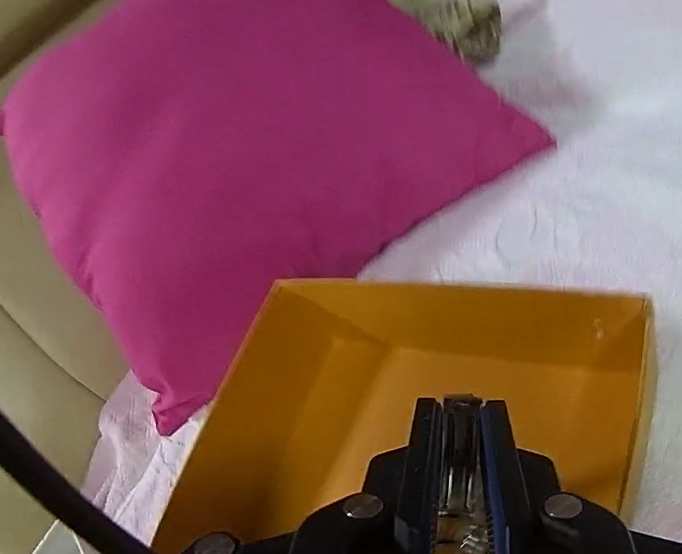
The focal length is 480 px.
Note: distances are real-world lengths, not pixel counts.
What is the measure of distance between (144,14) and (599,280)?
39.3cm

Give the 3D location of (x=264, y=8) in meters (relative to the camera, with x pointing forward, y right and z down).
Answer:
(0.338, -0.071, -0.209)

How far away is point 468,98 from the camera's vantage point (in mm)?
349

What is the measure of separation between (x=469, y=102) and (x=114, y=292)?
11.61 inches

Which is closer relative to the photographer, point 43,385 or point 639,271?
point 639,271

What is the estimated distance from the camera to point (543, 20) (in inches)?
15.83

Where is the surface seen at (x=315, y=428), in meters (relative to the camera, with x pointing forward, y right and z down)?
(0.269, -0.017, 0.086)

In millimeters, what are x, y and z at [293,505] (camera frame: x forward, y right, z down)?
(241, -30, 122)

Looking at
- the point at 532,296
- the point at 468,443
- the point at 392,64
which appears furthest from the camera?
the point at 392,64

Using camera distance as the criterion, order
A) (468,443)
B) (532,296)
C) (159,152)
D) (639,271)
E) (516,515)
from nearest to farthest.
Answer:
(516,515) → (468,443) → (532,296) → (639,271) → (159,152)

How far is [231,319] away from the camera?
313 millimetres

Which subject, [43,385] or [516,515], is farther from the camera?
[43,385]

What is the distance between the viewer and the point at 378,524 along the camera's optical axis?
7.6 cm

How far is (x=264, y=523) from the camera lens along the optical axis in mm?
243

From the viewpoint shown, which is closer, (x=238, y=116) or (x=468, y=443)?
(x=468, y=443)

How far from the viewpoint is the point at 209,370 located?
324 mm

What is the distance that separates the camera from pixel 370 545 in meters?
0.075

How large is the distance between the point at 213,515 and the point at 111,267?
17.1 cm

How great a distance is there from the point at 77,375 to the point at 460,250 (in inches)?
13.38

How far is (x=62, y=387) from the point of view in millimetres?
372

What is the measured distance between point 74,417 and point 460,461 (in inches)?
15.03

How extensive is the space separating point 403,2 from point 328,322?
1.653 feet

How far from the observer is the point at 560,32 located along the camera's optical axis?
1.288 ft
